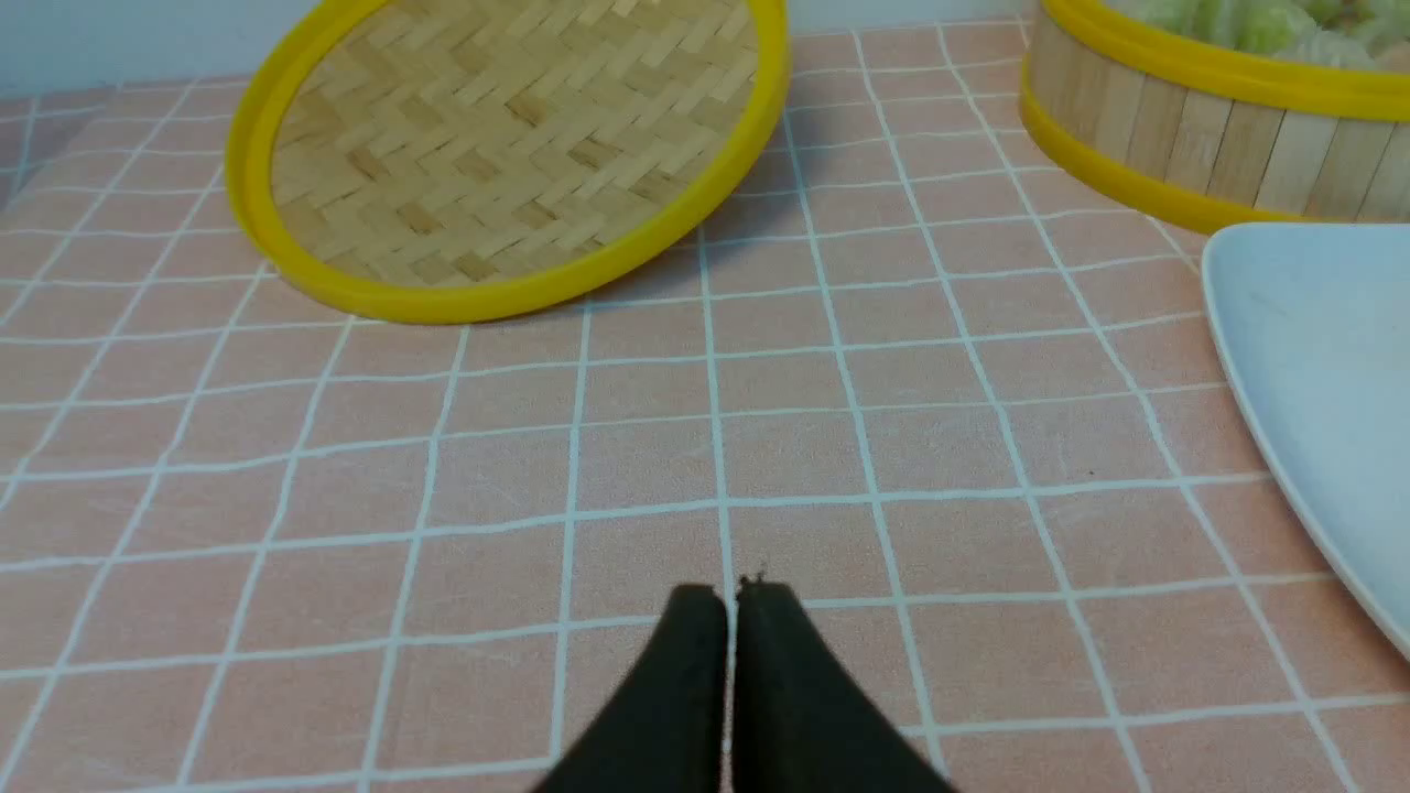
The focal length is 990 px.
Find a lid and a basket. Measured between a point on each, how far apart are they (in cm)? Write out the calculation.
Lid: at (508, 154), depth ≈ 45.6 cm
Basket: at (1190, 137), depth ≈ 39.8 cm
Gap across the image ≈ 28.3 cm
Depth gap = 45.6 - 39.8 = 5.8 cm
Distance = √(gap across the image² + depth gap²) = √(28.3² + 5.8²) = 28.9 cm
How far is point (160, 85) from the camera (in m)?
0.574
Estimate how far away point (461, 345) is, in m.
0.377
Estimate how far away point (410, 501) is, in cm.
31.7
